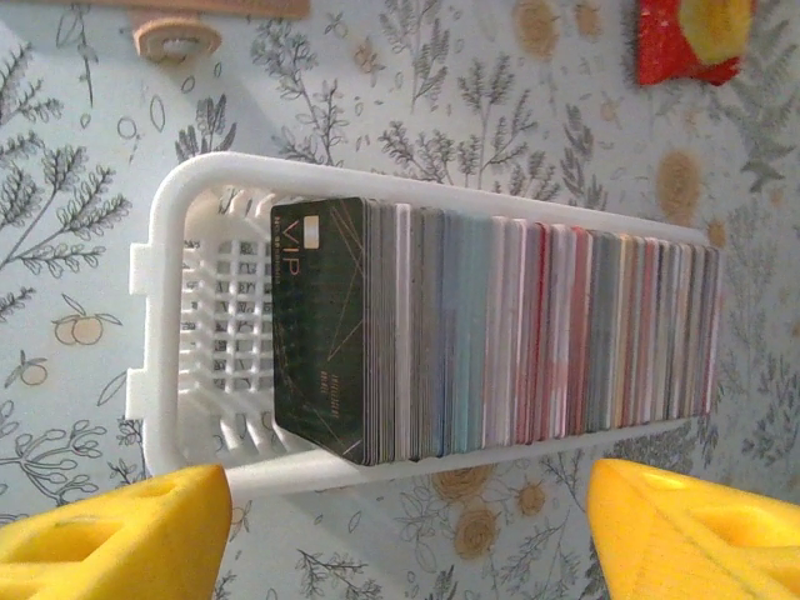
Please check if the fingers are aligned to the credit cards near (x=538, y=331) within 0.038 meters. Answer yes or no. No.
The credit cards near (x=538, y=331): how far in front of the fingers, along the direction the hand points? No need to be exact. 0.09 meters.
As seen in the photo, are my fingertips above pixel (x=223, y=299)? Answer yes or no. No.
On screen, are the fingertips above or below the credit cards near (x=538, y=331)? Below.
